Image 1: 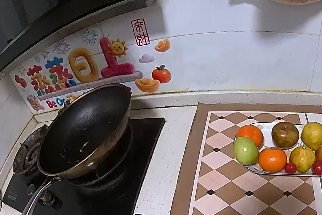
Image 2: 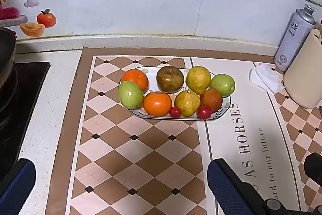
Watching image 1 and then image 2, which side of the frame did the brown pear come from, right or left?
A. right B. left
A
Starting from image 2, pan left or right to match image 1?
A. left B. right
A
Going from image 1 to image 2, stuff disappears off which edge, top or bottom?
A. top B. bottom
A
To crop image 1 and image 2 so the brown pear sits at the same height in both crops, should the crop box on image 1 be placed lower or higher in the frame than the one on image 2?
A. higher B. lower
B
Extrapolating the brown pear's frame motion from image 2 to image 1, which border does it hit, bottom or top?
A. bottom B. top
A
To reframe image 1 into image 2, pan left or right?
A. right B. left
A
